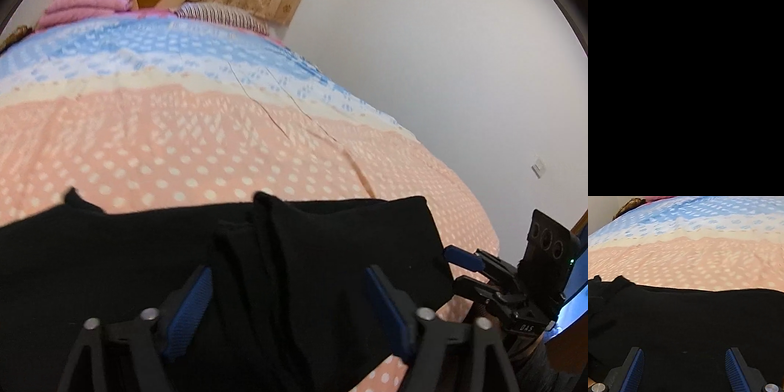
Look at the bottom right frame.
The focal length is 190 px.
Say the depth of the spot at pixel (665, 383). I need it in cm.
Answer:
Somewhere near 14.8 cm.
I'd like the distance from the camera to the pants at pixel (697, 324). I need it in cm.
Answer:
I'd estimate 18.6 cm.
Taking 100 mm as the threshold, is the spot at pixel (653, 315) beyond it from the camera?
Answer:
Yes.
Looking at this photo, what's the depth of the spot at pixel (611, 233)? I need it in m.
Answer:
Depth: 0.783 m.
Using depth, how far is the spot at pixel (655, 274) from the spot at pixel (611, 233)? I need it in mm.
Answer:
Close to 585 mm.
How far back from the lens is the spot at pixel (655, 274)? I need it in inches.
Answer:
Maybe 13.1 in.
